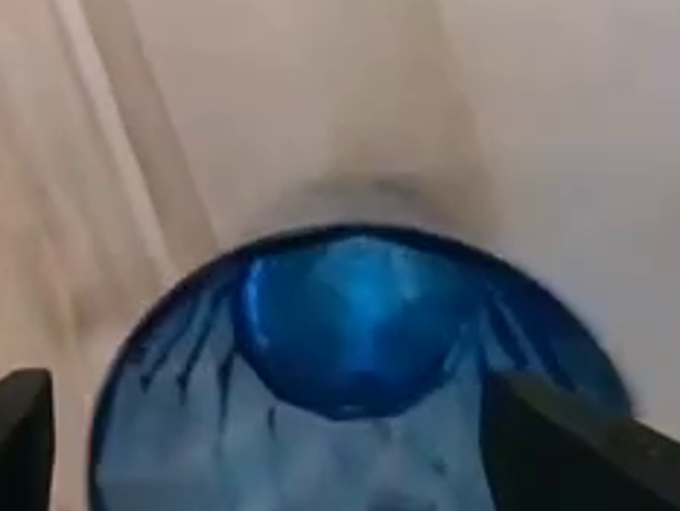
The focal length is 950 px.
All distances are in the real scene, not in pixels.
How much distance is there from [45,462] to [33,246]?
17.6cm

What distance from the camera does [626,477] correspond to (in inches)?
3.24

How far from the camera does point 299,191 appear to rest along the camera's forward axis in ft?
0.845

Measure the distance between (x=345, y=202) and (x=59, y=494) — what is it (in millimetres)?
123

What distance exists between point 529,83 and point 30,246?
0.142 m

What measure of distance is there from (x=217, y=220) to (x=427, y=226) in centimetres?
5.7

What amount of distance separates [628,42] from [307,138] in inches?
3.29

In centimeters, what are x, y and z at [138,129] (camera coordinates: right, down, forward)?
(-5.5, -3.4, 25.3)

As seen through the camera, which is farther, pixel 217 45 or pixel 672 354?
pixel 672 354

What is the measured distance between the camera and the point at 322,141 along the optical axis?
0.835ft

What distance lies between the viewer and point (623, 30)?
250 millimetres

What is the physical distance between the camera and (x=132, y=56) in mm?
248

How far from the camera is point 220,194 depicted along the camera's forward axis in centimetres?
25.7

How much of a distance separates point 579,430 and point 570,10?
0.178 metres

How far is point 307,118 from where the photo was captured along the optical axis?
253 mm

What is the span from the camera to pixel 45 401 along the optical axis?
0.317 feet

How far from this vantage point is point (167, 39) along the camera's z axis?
24.7cm

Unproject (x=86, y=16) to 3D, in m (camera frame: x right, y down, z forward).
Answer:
(-0.068, -0.064, 0.245)

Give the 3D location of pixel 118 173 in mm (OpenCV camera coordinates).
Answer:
(-62, -23, 255)
